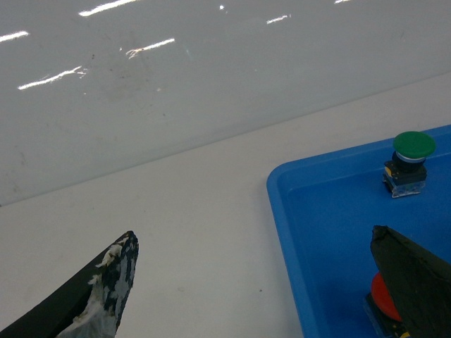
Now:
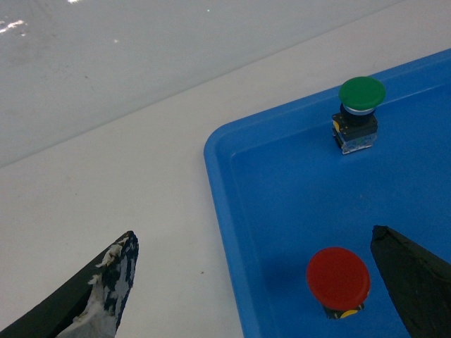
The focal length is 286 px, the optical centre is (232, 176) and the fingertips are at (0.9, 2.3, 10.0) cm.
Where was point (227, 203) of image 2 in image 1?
[289, 228]
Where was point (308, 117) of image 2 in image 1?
[359, 163]
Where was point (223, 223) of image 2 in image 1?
[284, 245]
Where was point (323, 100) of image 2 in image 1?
[373, 150]
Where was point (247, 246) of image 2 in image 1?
[305, 269]
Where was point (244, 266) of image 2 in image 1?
[306, 284]
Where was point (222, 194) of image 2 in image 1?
[284, 220]
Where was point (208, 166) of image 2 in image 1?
[271, 196]
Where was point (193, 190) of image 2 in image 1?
[253, 217]
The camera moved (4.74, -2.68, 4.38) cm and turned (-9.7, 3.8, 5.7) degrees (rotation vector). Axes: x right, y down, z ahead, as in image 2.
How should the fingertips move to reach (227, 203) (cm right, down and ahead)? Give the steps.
In image 1: (289, 228)
Lens distortion: small
Without the rotation = (289, 228) rotated by (9.7, -3.8, -5.7) degrees = (271, 174)
Parallax in x = 271 − 227 = 44 px
Pixels from centre = 271 − 232 = 39 px
Depth = (focal length × move right − pixels from centre × move ahead) ÷ parallax = (286 × 4.74 − 39 × 4.38) ÷ 44 = (1355.64 − 170.82) ÷ 44 = 1184.82 ÷ 44 = 26.9 cm
Right of the camera = (x − centre x) × depth ÷ focal length = (227 − 232) × 26.9 ÷ 286 = -0.5 cm
Down from the camera = (y − centre y) × depth ÷ focal length = (203 − 176) × 26.9 ÷ 286 = 2.5 cm
Offset = (right, down, depth) − fingertips = (-0.5, 2.5, 26.9) − (0.9, 2.3, 10.0) = (-1.4, 0.2, 16.9) cm
Would the fingertips close on that exact spot? no
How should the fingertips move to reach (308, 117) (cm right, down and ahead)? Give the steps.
In image 1: (359, 163)
Lens distortion: small
Without the rotation = (359, 163) rotated by (9.7, -3.8, -5.7) degrees = (336, 103)
Parallax in x = 336 − 308 = 28 px
Pixels from centre = 336 − 232 = 104 px
Depth = (focal length × move right − pixels from centre × move ahead) ÷ parallax = (286 × 4.74 − 104 × 4.38) ÷ 28 = (1355.64 − 455.52) ÷ 28 = 900.12 ÷ 28 = 32.1 cm
Right of the camera = (x − centre x) × depth ÷ focal length = (308 − 232) × 32.1 ÷ 286 = 8.5 cm
Down from the camera = (y − centre y) × depth ÷ focal length = (117 − 176) × 32.1 ÷ 286 = -6.6 cm
Offset = (right, down, depth) − fingertips = (8.5, -6.6, 32.1) − (0.9, 2.3, 10.0) = (7.6, -8.9, 22.1) cm
Would the fingertips close on that exact spot? no
